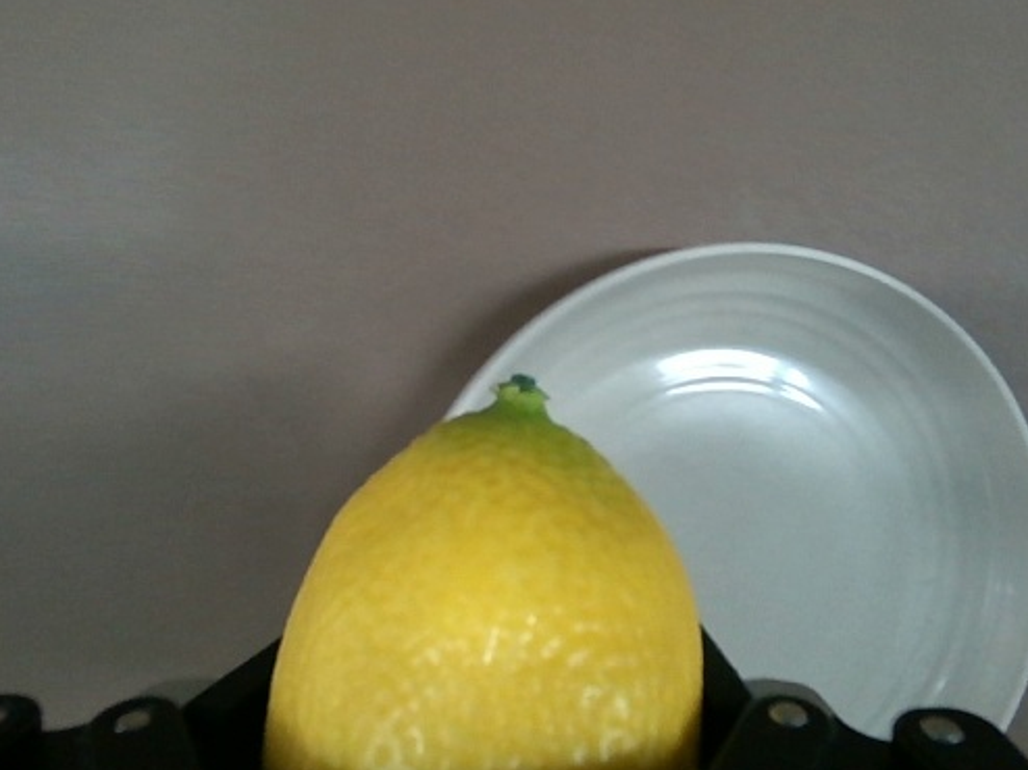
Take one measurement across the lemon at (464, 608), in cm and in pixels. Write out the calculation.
Physical size ≈ 5.6 cm
Edge pixels: (292, 608), (694, 608)
Size in pixels = 694 − 292 = 402 px
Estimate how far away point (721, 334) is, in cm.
23.6
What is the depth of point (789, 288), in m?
0.23
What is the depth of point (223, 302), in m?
0.22
